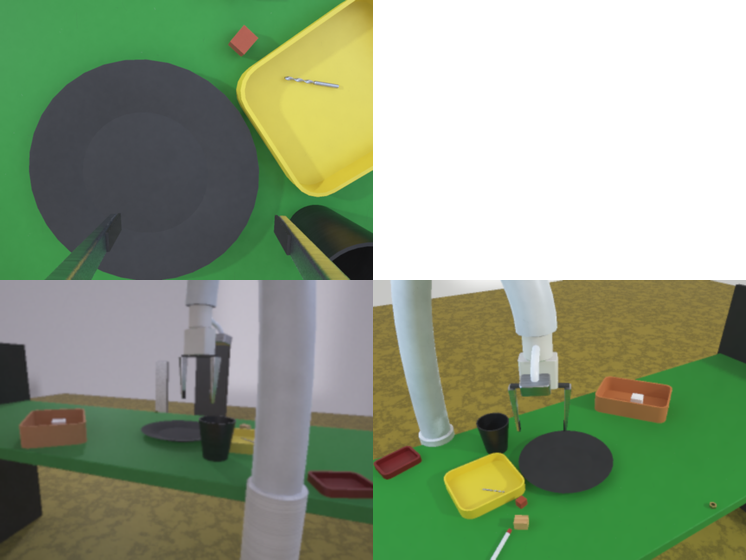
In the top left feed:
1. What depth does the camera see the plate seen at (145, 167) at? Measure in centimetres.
~25.7 centimetres
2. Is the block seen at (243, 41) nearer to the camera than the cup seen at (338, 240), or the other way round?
the cup
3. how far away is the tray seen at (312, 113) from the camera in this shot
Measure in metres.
~0.242 metres
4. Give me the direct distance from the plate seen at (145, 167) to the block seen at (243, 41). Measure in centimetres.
~15.2 centimetres
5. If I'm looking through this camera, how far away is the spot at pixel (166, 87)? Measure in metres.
~0.233 metres
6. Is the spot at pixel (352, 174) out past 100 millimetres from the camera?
yep
